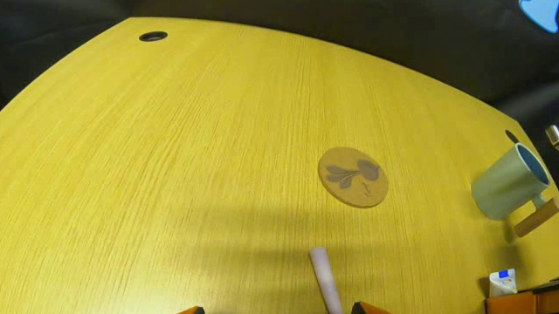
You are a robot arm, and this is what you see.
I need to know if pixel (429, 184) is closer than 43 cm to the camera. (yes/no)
Yes.
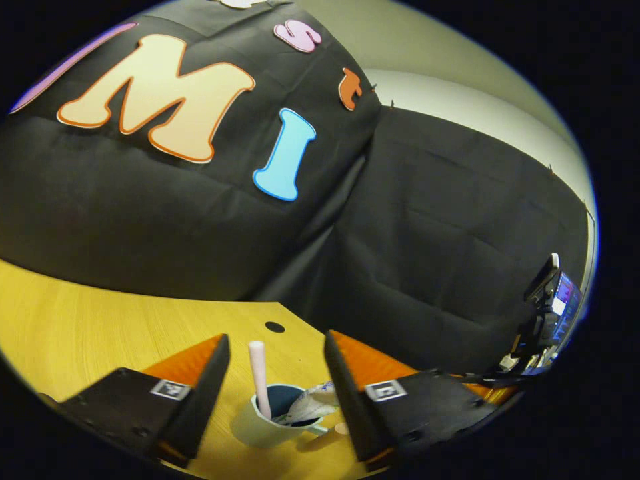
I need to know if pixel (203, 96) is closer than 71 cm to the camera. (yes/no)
Yes.
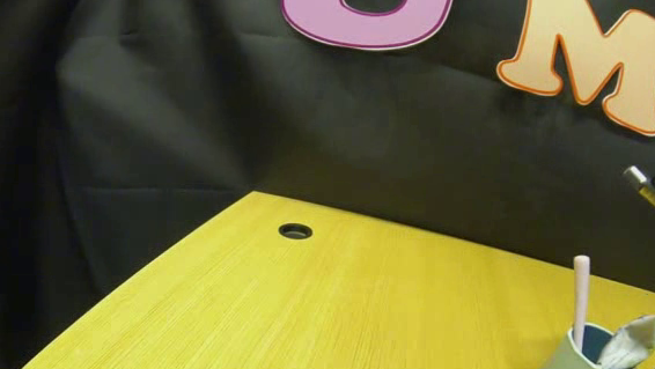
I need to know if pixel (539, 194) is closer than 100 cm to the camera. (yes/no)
Yes.
